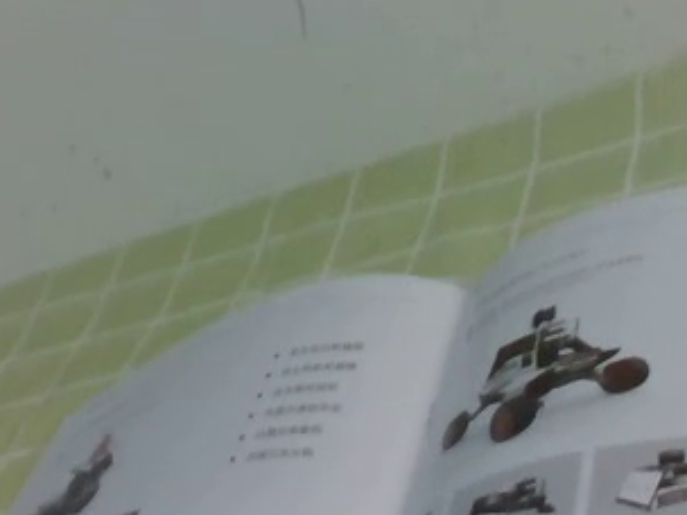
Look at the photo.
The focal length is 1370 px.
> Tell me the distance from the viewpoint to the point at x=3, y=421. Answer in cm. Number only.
63.5
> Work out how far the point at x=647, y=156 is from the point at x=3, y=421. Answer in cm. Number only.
31.4
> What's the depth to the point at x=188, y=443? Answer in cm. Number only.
52.5
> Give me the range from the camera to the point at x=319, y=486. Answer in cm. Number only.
45.4
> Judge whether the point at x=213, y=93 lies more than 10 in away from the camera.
Yes.
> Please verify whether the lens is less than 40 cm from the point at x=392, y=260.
No.
